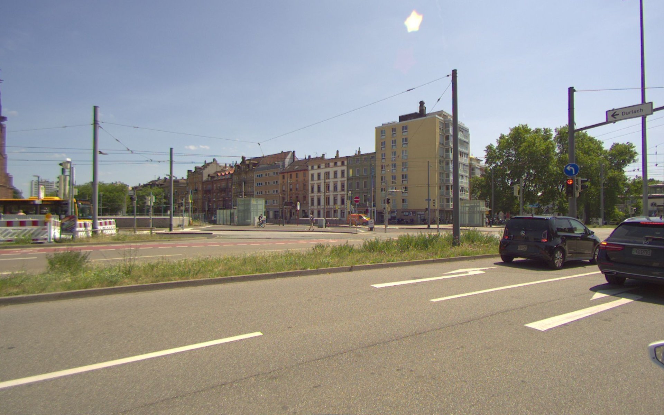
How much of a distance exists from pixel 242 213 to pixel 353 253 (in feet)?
150

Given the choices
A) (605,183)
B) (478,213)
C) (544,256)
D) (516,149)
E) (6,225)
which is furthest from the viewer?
(605,183)

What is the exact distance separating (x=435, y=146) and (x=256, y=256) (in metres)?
70.6

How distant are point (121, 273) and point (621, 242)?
10.2 meters

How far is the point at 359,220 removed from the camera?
189 feet

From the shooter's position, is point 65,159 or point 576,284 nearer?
point 576,284

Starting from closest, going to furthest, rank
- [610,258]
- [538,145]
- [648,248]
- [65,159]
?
[648,248] < [610,258] < [65,159] < [538,145]

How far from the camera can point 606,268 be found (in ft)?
22.9

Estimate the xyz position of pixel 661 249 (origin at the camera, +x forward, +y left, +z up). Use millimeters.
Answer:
(6133, -5882, -675)

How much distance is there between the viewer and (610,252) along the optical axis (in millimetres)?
6909

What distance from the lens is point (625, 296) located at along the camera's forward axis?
6.16 metres

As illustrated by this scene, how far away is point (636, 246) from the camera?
656 cm

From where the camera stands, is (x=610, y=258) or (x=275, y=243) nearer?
(x=610, y=258)

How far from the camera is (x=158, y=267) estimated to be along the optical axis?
7.91m

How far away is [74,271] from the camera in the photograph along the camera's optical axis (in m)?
7.11

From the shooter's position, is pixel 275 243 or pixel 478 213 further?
pixel 478 213

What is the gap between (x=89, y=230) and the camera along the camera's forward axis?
17397 millimetres

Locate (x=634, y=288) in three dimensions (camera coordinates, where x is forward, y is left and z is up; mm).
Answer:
(6804, -6000, -1501)

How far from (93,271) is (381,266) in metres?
6.42

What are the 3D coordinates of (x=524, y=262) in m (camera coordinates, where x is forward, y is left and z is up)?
(10.32, -5.76, -1.53)

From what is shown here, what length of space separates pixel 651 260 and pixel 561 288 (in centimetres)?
155

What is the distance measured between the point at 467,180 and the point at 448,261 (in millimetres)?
69069

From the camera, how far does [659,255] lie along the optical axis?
628 centimetres
